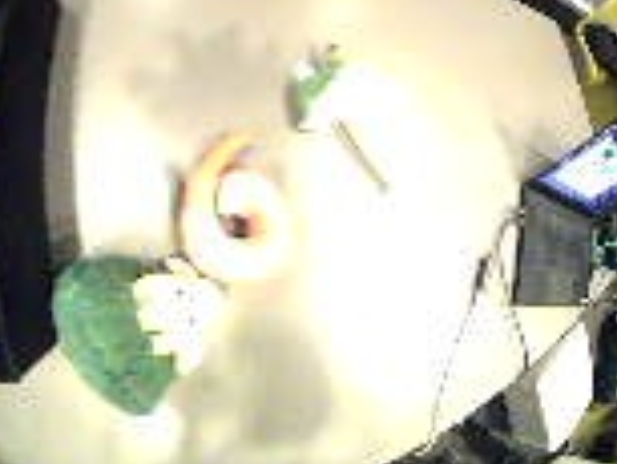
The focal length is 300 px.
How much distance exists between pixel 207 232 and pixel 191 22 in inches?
10.57

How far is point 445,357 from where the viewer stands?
456 millimetres

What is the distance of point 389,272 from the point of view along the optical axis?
0.423m

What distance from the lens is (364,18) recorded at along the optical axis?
0.409 metres

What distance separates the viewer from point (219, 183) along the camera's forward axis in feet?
1.155

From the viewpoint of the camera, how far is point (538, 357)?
1.781 feet

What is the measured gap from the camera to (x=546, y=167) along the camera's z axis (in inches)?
22.18

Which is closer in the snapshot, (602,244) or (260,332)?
(260,332)

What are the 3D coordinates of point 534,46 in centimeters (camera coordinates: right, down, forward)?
(62.4, -48.1, 58.1)

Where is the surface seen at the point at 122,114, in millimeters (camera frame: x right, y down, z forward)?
(-220, -117, 312)

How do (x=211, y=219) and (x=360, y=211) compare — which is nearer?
(x=211, y=219)

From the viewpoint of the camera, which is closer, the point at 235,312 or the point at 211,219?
the point at 211,219

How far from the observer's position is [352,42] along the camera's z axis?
1.324 feet

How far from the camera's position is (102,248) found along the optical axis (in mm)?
312

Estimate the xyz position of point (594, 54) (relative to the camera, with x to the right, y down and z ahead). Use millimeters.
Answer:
(1770, -976, 1119)

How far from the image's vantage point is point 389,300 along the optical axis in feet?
1.386

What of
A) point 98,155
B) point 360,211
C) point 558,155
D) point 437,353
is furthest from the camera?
point 558,155

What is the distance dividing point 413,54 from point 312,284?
0.407 metres

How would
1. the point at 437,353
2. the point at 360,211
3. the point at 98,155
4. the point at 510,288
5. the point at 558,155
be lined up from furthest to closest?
1. the point at 558,155
2. the point at 510,288
3. the point at 437,353
4. the point at 360,211
5. the point at 98,155

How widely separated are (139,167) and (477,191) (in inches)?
20.21

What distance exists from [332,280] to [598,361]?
2730 millimetres

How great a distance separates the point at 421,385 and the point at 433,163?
0.349m
